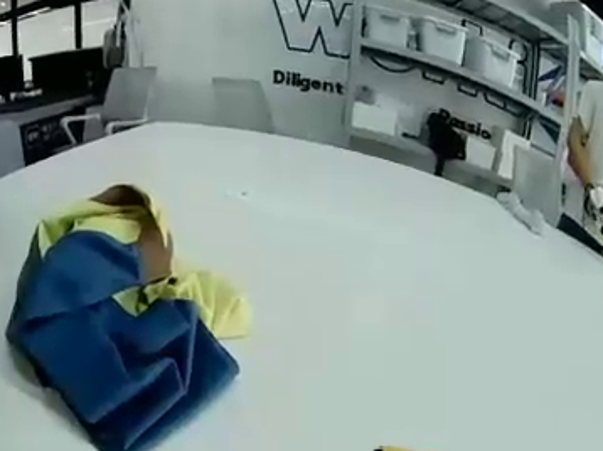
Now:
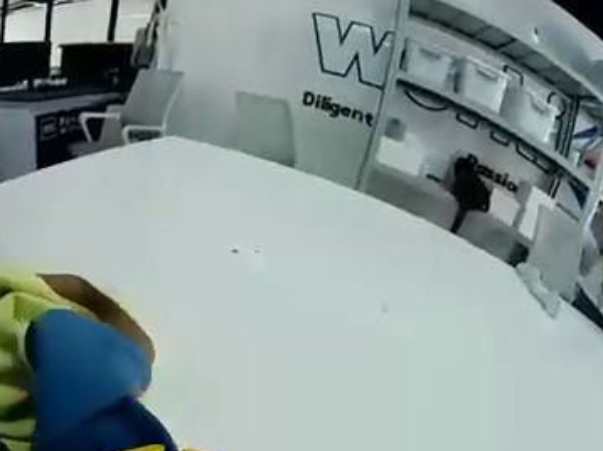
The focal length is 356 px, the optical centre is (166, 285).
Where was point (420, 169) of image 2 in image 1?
[395, 128]
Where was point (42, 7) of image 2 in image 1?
[6, 24]
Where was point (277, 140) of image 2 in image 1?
[254, 118]
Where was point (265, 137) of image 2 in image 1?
[243, 117]
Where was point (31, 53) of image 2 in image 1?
[4, 67]
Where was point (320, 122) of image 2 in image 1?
[293, 97]
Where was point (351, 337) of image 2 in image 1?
[356, 245]
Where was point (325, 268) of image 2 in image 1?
[322, 201]
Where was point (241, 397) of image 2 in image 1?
[277, 288]
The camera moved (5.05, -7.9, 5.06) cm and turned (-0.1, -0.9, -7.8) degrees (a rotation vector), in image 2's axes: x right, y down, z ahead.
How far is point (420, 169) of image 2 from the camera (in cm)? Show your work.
In image 1: (395, 128)
Lens distortion: too large to triangulate
Depth by eye ≈ 152.0 cm
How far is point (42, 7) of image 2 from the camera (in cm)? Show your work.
In image 1: (6, 24)
Lens distortion: too large to triangulate
Depth by eye ≈ 299.0 cm
